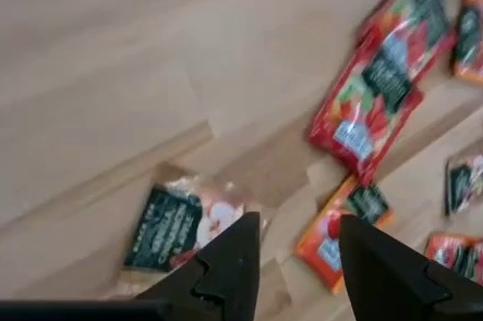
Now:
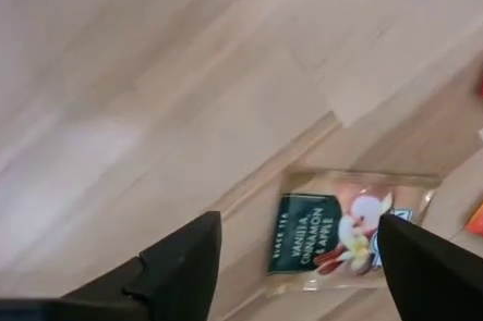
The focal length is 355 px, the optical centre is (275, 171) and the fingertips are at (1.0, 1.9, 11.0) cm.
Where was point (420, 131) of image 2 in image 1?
[268, 157]
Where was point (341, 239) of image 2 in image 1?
[198, 240]
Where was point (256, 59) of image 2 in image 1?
[158, 61]
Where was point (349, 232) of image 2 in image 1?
[206, 234]
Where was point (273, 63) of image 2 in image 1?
[170, 69]
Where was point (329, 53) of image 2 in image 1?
[214, 74]
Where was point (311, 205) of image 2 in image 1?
[177, 201]
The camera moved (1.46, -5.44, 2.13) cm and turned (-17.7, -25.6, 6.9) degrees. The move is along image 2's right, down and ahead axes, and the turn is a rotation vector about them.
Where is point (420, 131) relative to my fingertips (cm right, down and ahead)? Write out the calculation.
Match in image 1: (268, 157)
Lens distortion: small
Without the rotation = (268, 157) rotated by (17.7, 25.6, -6.9) degrees = (433, 23)
Shift in y = 23 - 131 = -108 px
Pixels from centre = 23 - 171 = -148 px
Depth = (focal length × move down - pixels from centre × move ahead) / shift = (355 × (-5.44) - (-148) × 2.13) / (-108) = (-1931.2 - (-315.24)) / (-108) = -1615.96 / (-108) = 15.0 cm
Right of the camera = (x - centre x) × depth / focal length = (420 - 275) × 15.0 / 355 = 6.1 cm
Down from the camera = (y - centre y) × depth / focal length = (131 - 171) × 15.0 / 355 = -1.7 cm
From the fingertips = (right, down, depth) - fingertips = (6.1, -1.7, 15.0) - (1.0, 1.9, 11.0) = (5.1, -3.6, 4.0) cm
Would the fingertips close on that exact spot? no
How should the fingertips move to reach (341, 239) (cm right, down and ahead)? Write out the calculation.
Match in image 1: (198, 240)
Lens distortion: small
Without the rotation = (198, 240) rotated by (17.7, 25.6, -6.9) degrees = (362, 127)
Shift in y = 127 - 239 = -112 px
Pixels from centre = 127 - 171 = -44 px
Depth = (focal length × move down - pixels from centre × move ahead) / shift = (355 × (-5.44) - (-44) × 2.13) / (-112) = (-1931.2 - (-93.72)) / (-112) = -1837.48 / (-112) = 16.4 cm
Right of the camera = (x - centre x) × depth / focal length = (341 - 275) × 16.4 / 355 = 3.0 cm
Down from the camera = (y - centre y) × depth / focal length = (239 - 171) × 16.4 / 355 = 3.1 cm
From the fingertips = (right, down, depth) - fingertips = (3.0, 3.1, 16.4) - (1.0, 1.9, 11.0) = (2.0, 1.2, 5.4) cm
Would the fingertips close on that exact spot? no
